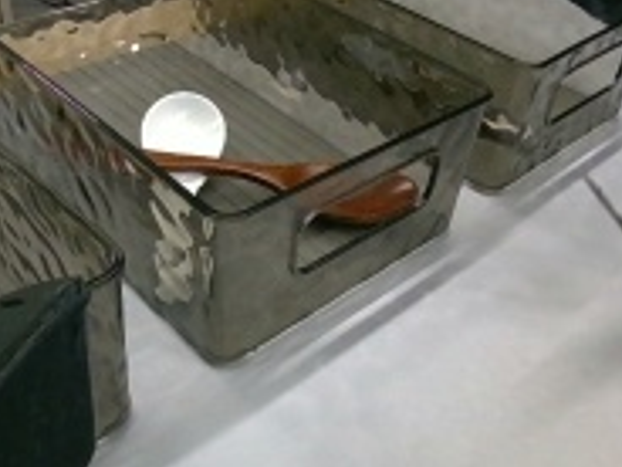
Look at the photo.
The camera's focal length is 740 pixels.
Point (170, 137) sits thirty-seven centimetres from the camera.
Seen from the camera, point (214, 445) lies at a depth of twenty-six centimetres.
Depth comparison of point (133, 319) and point (35, 346): the farther is point (133, 319).
